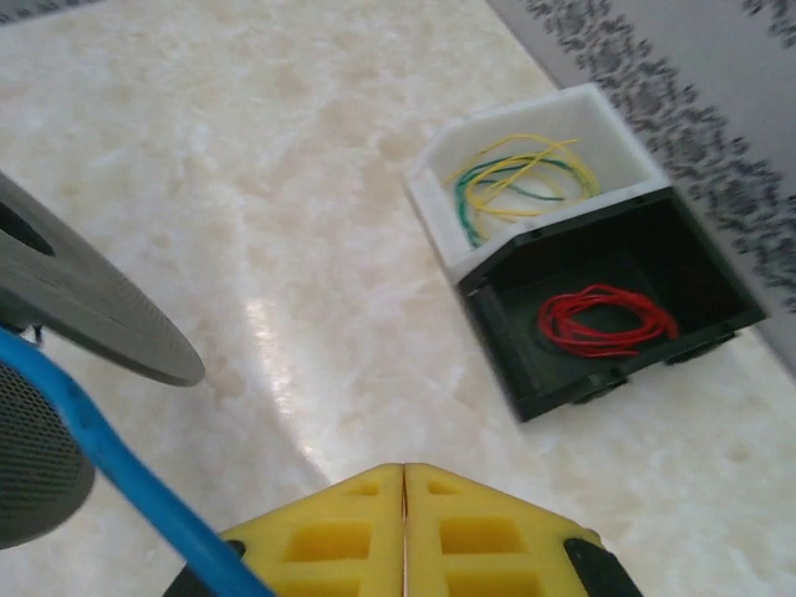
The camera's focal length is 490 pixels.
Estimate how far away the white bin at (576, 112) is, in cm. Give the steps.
True span ≈ 18.9 cm
Edge pixels: (419, 217), (625, 124)
Span in pixels = √((625 − 419)² + (217 − 124)²) = 226 px
Distance = focal length × true span ÷ span in pixels = 490 × 18.9 ÷ 226 = 41.0 cm
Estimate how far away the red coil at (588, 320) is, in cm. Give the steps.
True span ≈ 11.1 cm
Edge pixels: (539, 323), (672, 317)
Span in pixels = √((672 − 539)² + (323 − 317)²) = 133 px
Distance = focal length × true span ÷ span in pixels = 490 × 11.1 ÷ 133 = 40.9 cm
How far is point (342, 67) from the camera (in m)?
0.543
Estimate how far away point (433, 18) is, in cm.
58.2
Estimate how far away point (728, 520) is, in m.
0.352
